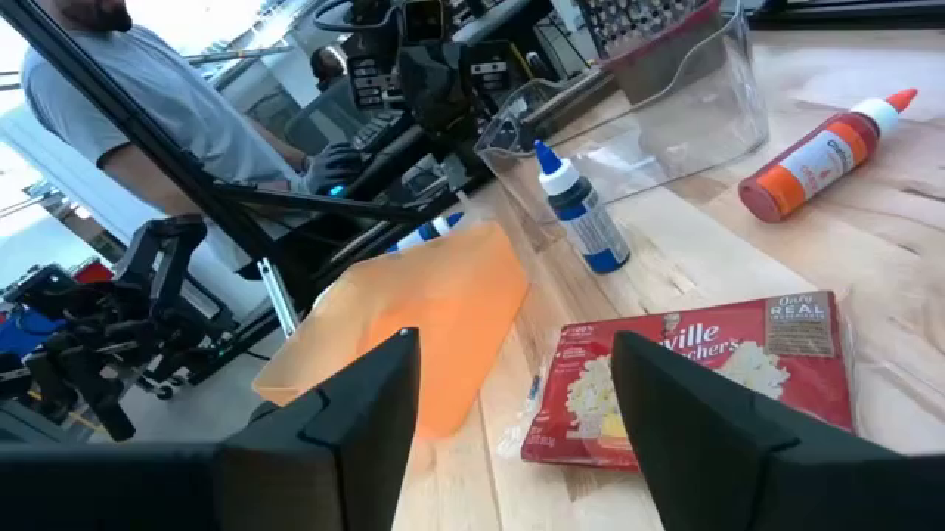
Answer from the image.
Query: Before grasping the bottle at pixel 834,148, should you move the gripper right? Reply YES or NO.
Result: YES
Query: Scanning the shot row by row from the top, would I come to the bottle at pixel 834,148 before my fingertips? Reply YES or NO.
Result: YES.
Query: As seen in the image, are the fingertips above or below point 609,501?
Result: In the image, the fingertips are above point 609,501.
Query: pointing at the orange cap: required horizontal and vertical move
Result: Move 26.8 cm to the right and 4.9 cm up.
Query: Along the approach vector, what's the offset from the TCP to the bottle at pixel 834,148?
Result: Approximately 21.8 cm.
